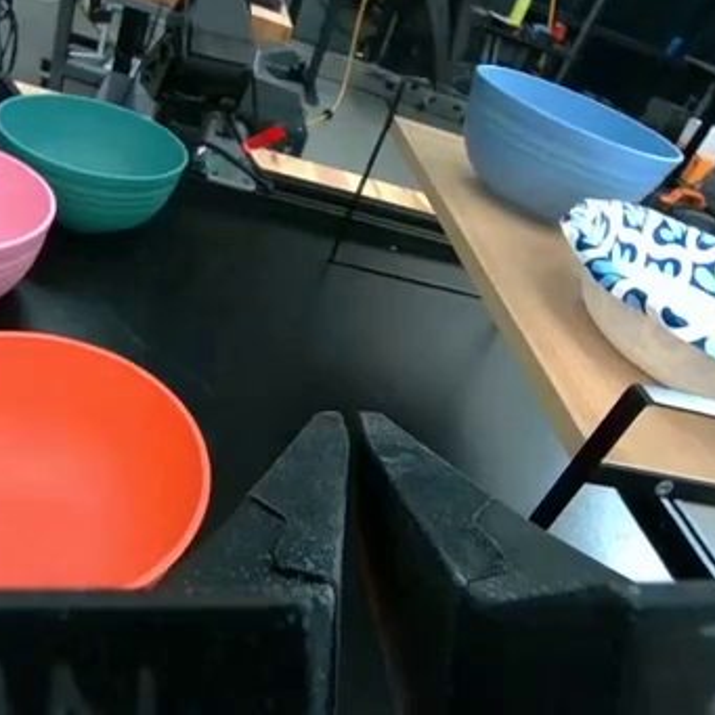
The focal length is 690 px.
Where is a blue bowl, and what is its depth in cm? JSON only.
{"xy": [560, 152], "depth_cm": 42.2}
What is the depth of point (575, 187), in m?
0.43
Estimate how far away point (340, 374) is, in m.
0.51
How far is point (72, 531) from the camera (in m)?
0.31
